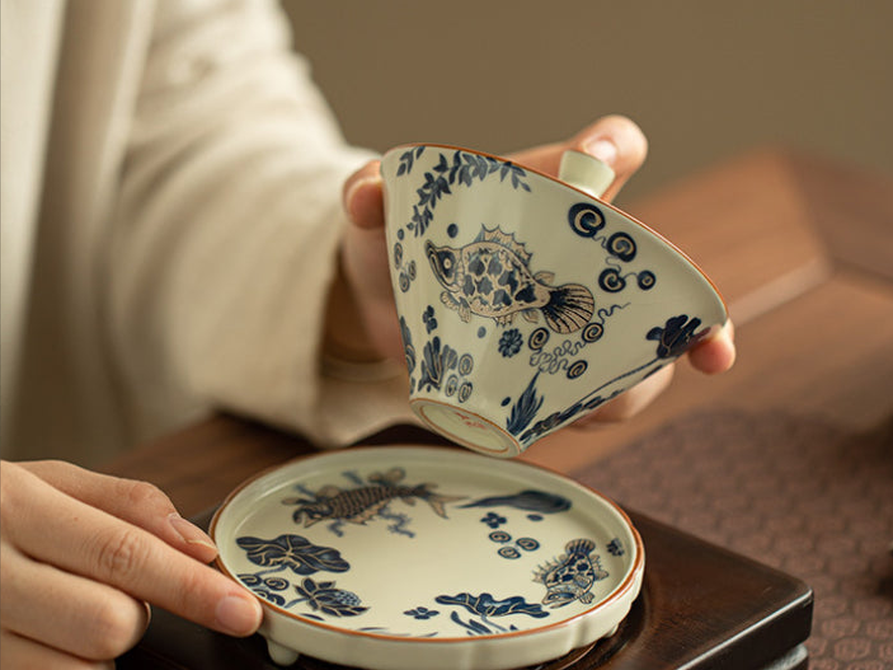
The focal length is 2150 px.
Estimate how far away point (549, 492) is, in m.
0.629
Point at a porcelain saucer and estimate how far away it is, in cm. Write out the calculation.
Position in the image: (428, 561)
Edge pixels: (219, 546), (642, 572)
Size in the image = sqrt((642 - 219)**2 + (572 - 546)**2) = 424 px
Physical size ~ 11.6 cm
Distance from the camera = focal length * physical size / size in the image = 2150 * 11.6 / 424 = 58.8 cm
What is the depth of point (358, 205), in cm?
66.1
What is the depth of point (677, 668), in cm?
56.3
